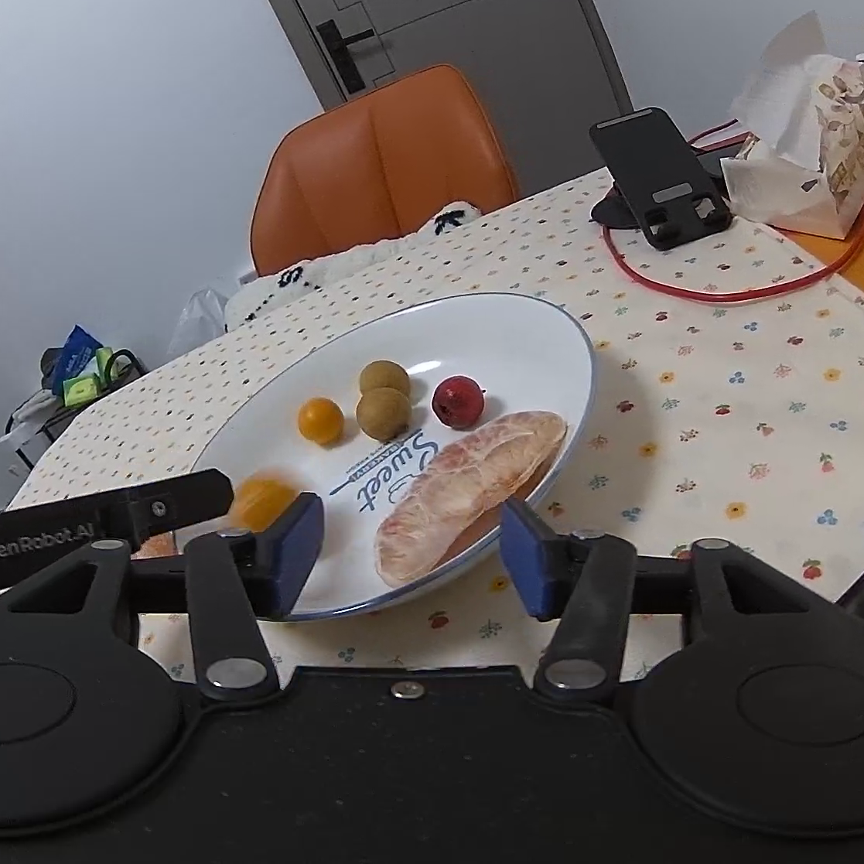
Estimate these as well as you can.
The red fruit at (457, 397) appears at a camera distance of 27 cm.
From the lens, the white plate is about 27 cm away.
